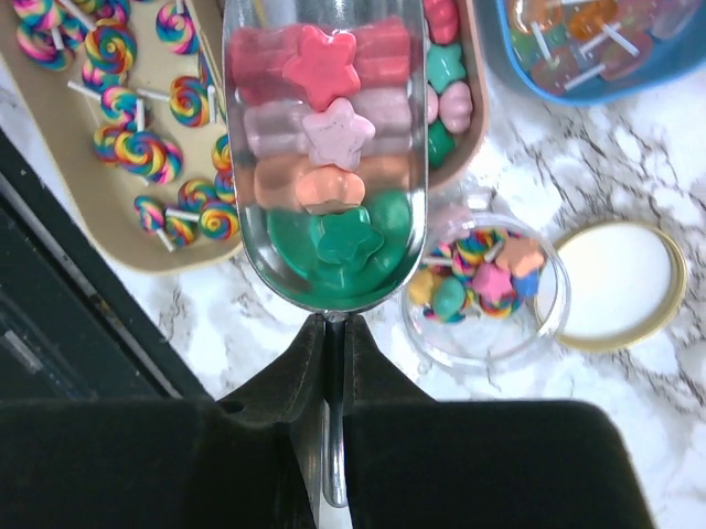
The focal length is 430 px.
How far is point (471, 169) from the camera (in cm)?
24.8
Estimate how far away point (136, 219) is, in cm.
26.5
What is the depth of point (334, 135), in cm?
12.4
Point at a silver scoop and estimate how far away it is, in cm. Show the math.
Position in the image: (334, 15)
Edge pixels: (234, 177), (426, 177)
Apparent span = 426 - 234 = 192 px
Physical span ≈ 5.5 cm
Depth = focal length · physical span / apparent span = 430 · 5.5 / 192 = 12.3 cm
